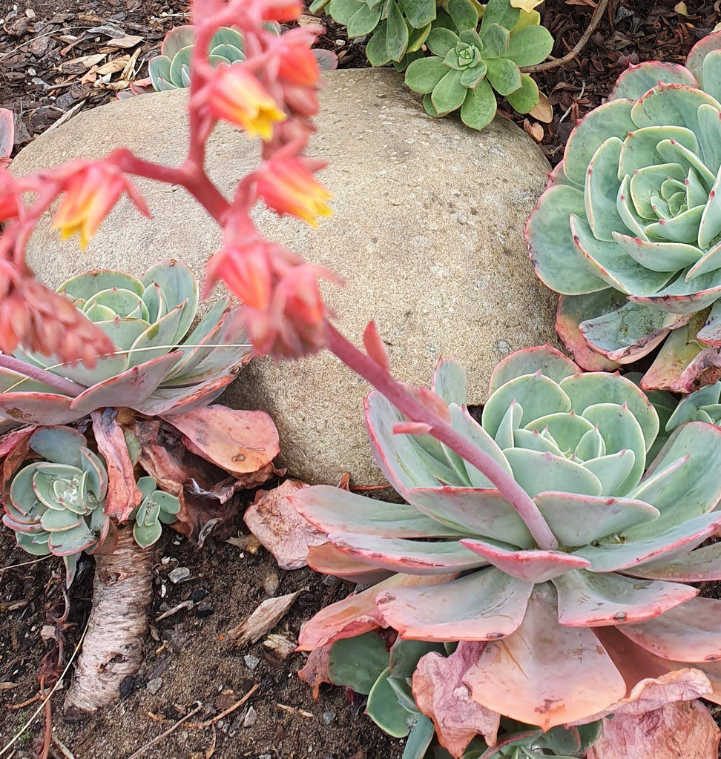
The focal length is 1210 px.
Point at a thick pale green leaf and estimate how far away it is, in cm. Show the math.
Pixel: (457, 608)
Edge pixels: (382, 614), (527, 600)
Apparent span = √((527 - 382)² + (614 - 600)²) = 146 px
Physical span ≈ 6.9 cm
Distance from the camera = focal length × physical span / apparent span = 1210 × 6.9 / 146 = 57.2 cm
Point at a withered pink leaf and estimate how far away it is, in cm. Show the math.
Pixel: (534, 663)
Edge pixels: (469, 669), (622, 677)
Apparent span = √((622 - 469)² + (677 - 669)²) = 153 px
Physical span ≈ 7.2 cm
Distance from the camera = focal length × physical span / apparent span = 1210 × 7.2 / 153 = 56.9 cm
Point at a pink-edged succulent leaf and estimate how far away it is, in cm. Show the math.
Pixel: (366, 515)
Edge pixels: (292, 500), (463, 534)
Apparent span = √((463 - 292)² + (534 - 500)²) = 174 px
Physical span ≈ 9.1 cm
Distance from the camera = focal length × physical span / apparent span = 1210 × 9.1 / 174 = 63.3 cm
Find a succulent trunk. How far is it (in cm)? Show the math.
Pixel: (112, 628)
Edge pixels: (87, 717), (131, 531)
Apparent span = √((131 - 87)² + (717 - 531)²) = 191 px
Physical span ≈ 11.1 cm
Distance from the camera = focal length × physical span / apparent span = 1210 × 11.1 / 191 = 70.3 cm
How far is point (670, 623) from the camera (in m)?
0.590
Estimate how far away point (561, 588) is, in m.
0.596
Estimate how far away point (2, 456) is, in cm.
69.7
